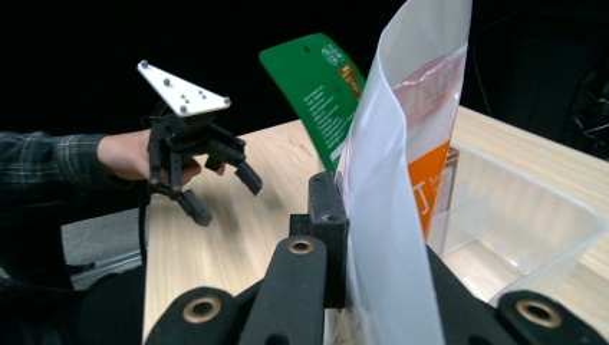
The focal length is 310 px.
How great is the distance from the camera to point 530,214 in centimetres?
27.5

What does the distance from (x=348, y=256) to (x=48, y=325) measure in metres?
0.458

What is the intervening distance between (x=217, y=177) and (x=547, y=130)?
1313mm

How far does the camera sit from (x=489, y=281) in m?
0.293

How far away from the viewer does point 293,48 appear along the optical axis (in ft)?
0.927

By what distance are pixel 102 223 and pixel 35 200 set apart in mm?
1240

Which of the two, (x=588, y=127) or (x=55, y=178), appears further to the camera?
(x=588, y=127)

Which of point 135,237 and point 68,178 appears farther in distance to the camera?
point 135,237

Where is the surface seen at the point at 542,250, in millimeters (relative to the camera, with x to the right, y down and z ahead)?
(210, 69, 273)

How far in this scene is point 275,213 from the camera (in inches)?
16.37

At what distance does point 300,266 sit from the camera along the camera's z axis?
0.065 meters

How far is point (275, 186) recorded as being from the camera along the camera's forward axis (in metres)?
0.470

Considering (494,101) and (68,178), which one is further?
(494,101)

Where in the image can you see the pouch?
(410,108)

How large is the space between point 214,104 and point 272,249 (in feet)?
0.577

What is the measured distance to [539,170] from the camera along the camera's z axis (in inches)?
16.67

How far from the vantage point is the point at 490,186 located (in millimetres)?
309

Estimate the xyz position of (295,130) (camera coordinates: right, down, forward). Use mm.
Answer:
(-18, -85, 627)
